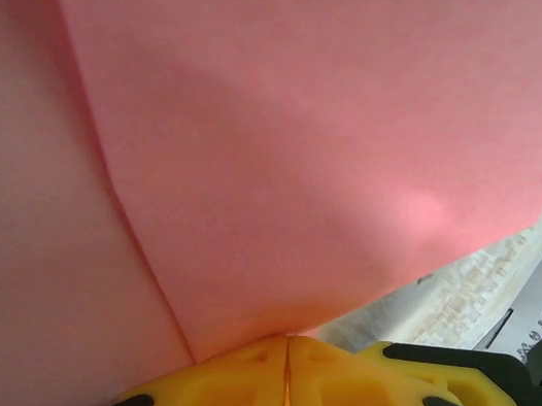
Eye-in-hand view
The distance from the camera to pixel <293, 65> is 67 mm.
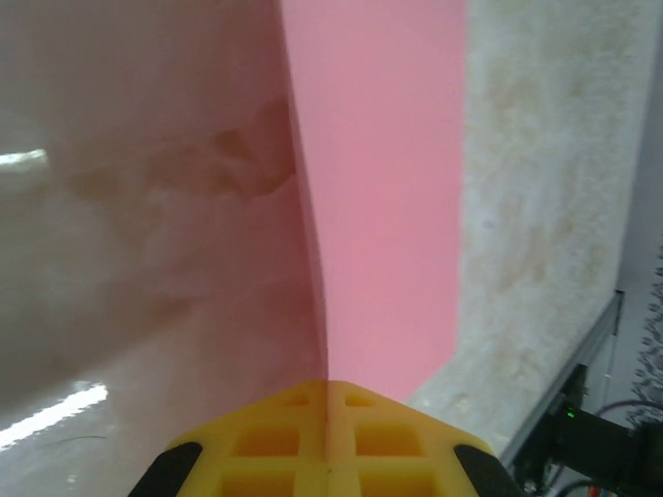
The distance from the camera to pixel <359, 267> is 164 mm.
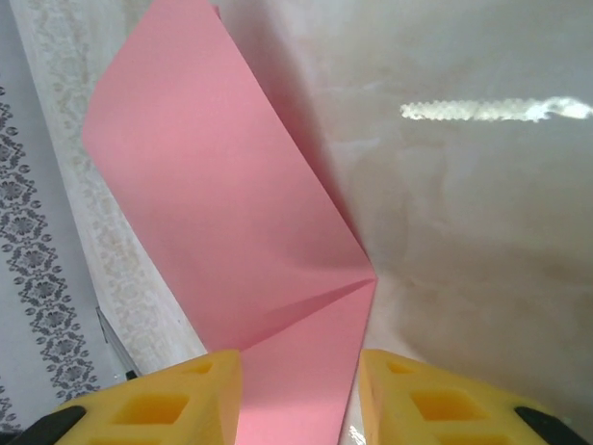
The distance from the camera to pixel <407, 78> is 77 mm.
